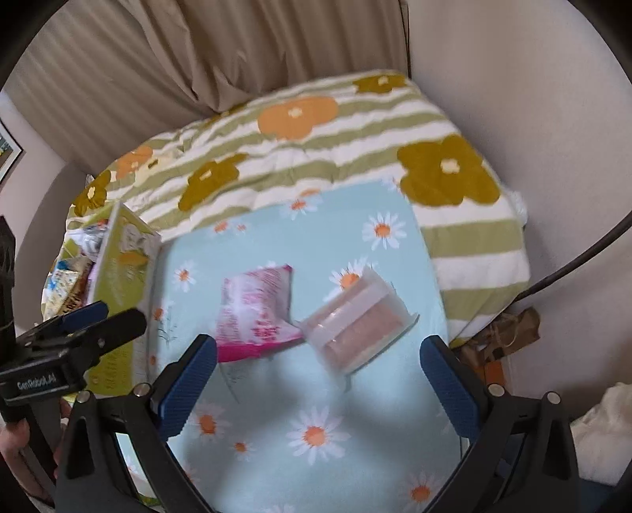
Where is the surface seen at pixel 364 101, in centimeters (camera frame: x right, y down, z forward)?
(16.7, -58.5, 68.5)

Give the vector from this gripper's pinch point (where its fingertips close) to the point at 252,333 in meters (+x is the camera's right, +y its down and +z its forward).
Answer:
(-0.062, 0.025, 0.095)

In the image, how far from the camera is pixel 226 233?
0.35 m

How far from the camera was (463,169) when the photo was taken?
1.592 feet

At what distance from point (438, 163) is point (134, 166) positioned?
1.34 m

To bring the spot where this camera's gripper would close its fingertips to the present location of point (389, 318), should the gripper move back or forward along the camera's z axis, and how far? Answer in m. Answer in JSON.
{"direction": "forward", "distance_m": 0.082}

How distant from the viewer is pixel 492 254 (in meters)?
0.41

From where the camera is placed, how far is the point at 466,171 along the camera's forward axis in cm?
48.0

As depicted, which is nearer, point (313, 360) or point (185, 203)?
point (313, 360)

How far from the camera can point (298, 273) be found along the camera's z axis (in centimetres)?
28.5

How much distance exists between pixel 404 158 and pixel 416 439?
598 millimetres

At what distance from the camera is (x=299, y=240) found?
30.5cm

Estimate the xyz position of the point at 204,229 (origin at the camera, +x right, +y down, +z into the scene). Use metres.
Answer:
(-0.192, -0.070, 0.384)

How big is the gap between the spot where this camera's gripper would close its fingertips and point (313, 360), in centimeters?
12.3

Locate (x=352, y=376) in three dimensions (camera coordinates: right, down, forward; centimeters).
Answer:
(3.6, 10.5, 22.1)

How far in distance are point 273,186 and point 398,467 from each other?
25.97 inches

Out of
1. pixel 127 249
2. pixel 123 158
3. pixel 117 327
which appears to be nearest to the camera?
pixel 117 327

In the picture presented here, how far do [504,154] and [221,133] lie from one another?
1018 mm

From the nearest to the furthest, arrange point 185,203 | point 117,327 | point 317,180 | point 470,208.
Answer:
point 117,327, point 470,208, point 317,180, point 185,203

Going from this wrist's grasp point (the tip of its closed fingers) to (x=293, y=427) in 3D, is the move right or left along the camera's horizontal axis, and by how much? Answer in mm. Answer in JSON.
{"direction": "left", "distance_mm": 24}

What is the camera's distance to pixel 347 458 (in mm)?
183

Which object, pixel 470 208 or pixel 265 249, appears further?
pixel 470 208

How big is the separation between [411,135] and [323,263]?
54.1 cm

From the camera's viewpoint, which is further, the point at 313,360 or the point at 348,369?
the point at 313,360

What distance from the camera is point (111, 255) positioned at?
246 millimetres

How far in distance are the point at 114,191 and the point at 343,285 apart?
1.28 meters

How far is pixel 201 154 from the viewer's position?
800 millimetres
